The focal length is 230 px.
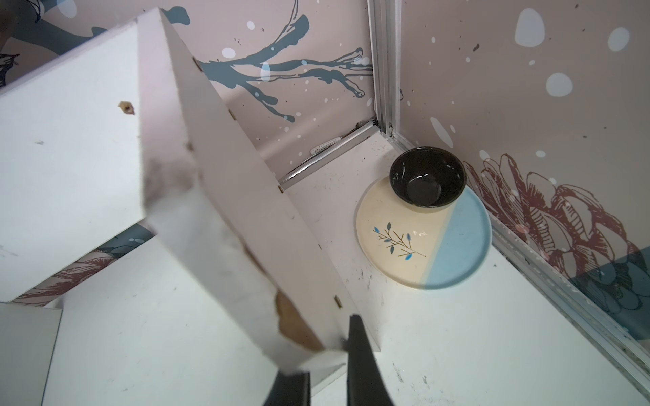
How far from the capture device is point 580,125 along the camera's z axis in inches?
9.40

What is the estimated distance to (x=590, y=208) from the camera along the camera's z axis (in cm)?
27.1

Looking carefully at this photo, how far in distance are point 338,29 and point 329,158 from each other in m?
0.234

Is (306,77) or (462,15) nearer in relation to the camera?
(462,15)

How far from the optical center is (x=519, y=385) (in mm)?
274

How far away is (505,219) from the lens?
403 mm

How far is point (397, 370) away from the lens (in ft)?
1.010

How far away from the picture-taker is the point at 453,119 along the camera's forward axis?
390mm

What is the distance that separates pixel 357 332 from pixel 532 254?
431 millimetres

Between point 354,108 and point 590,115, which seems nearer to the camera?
point 590,115

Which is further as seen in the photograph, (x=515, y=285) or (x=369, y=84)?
(x=369, y=84)

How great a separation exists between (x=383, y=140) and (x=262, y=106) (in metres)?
0.264

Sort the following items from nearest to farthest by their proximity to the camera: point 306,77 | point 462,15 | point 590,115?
point 590,115 → point 462,15 → point 306,77

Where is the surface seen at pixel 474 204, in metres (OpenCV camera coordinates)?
(0.250, 0.005, 0.381)

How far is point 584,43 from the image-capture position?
20.5 centimetres

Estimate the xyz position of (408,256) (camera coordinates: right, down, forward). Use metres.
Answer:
(0.135, 0.084, 0.369)

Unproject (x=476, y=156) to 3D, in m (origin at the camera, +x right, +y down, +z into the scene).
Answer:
(0.257, -0.071, 0.387)

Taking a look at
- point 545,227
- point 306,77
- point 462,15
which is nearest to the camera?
point 462,15

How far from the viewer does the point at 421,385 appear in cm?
29.5

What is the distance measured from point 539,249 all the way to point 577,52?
0.281m

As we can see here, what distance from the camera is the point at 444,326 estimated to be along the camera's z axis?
12.58 inches

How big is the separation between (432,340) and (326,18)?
504 millimetres

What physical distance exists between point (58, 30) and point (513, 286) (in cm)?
65.4
